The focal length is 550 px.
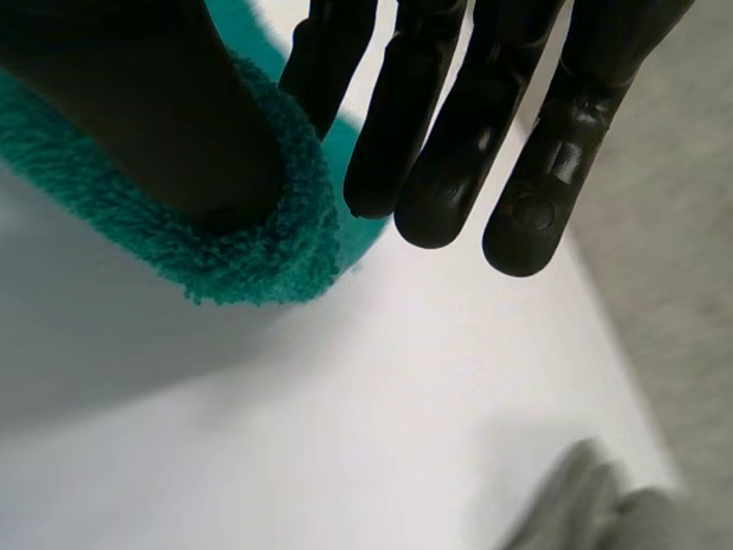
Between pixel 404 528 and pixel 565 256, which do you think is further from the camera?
pixel 565 256

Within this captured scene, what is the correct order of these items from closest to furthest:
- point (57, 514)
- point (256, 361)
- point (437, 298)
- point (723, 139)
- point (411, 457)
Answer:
point (57, 514)
point (256, 361)
point (411, 457)
point (437, 298)
point (723, 139)

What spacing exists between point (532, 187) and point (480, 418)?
9.83 inches

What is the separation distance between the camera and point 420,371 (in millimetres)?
306

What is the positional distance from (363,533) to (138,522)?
0.10 m

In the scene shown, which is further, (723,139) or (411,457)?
(723,139)

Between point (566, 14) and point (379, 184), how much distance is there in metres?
0.60

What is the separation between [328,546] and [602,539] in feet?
0.64

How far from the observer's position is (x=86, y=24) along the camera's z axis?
0.06 m

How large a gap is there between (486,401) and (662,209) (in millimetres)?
384

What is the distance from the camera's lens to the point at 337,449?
23.7 centimetres

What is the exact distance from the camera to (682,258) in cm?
60.0

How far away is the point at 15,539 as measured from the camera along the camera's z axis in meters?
0.14

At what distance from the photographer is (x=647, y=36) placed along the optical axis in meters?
0.10

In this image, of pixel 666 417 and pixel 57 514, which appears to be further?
pixel 666 417

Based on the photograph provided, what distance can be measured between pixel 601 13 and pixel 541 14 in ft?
0.05

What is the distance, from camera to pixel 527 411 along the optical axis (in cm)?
39.2

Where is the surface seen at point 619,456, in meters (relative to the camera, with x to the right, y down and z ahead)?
(0.232, 0.166, 0.510)

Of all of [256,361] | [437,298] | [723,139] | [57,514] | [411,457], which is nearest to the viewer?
[57,514]

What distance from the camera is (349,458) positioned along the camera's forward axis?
241mm

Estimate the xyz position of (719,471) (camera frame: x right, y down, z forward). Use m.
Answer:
(0.389, 0.216, 0.614)

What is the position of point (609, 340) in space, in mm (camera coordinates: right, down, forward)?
(279, 75, 636)

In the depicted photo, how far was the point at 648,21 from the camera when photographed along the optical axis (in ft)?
0.33
